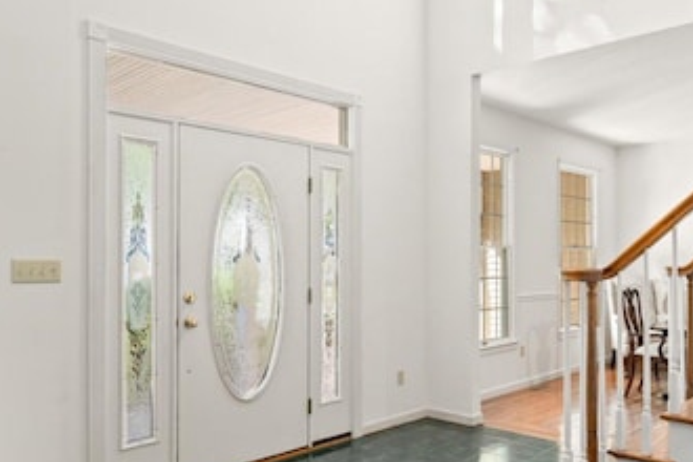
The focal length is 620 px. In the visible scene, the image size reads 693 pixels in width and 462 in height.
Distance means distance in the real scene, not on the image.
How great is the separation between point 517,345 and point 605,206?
2.76 m

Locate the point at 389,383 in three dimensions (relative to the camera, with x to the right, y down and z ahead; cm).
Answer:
(35, 119, 478)

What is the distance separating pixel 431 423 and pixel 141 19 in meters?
3.43

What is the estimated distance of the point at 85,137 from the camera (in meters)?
3.41

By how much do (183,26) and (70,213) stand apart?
1.26 meters

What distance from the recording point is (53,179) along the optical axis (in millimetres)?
3308

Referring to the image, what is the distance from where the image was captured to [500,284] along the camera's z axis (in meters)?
6.20

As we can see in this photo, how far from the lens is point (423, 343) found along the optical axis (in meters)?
5.04

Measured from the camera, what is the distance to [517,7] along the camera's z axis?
4545 mm

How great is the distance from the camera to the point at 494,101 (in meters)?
5.81

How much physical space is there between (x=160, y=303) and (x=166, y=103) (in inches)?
45.2

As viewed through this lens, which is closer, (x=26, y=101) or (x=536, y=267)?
(x=26, y=101)

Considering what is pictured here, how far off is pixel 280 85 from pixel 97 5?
1.15 meters

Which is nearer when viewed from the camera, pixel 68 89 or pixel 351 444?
pixel 68 89

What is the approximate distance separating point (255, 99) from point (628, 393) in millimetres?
4179

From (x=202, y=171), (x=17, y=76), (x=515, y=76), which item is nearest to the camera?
(x=17, y=76)

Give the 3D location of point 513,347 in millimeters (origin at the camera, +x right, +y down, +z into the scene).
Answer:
(1713, 1189, 6102)

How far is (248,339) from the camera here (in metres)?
4.01

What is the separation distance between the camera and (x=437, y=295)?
5.01 m

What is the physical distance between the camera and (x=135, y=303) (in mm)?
3567

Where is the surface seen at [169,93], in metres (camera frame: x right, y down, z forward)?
(-0.99, -0.79, 3.82)

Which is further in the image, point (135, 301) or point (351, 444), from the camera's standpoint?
point (351, 444)

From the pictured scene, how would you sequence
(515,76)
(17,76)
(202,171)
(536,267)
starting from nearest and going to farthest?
(17,76)
(202,171)
(515,76)
(536,267)
